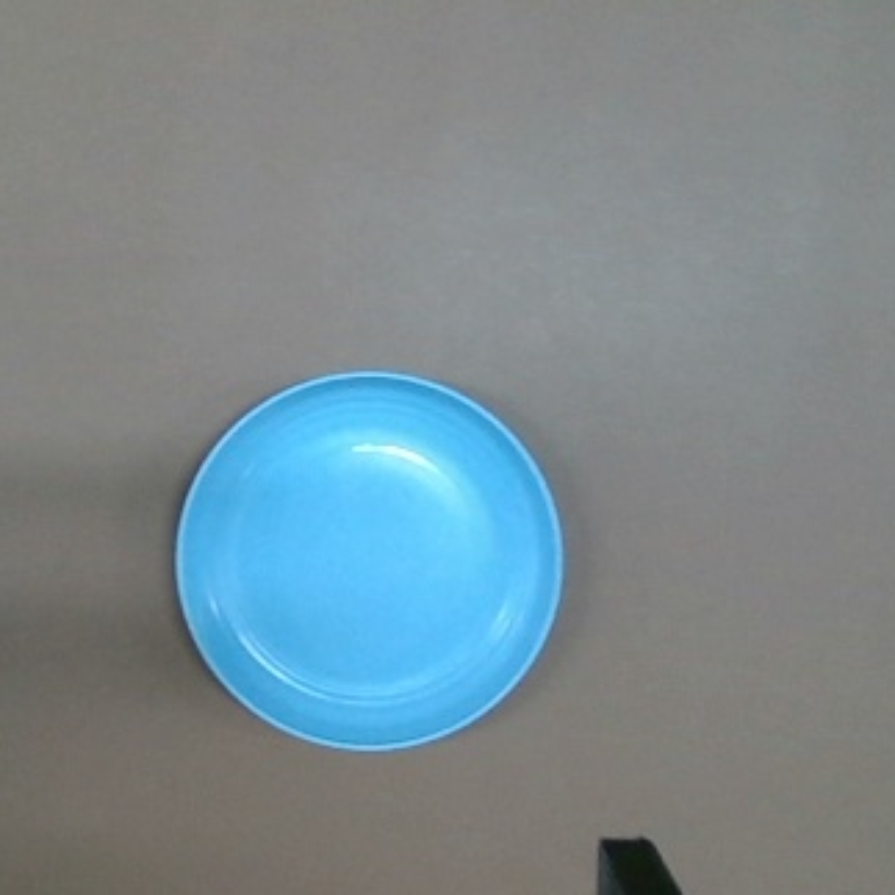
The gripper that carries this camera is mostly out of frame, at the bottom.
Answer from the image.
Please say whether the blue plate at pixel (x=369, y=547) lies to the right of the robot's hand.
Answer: yep
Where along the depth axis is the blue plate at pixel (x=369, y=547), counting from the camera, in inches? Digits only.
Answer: 22.4
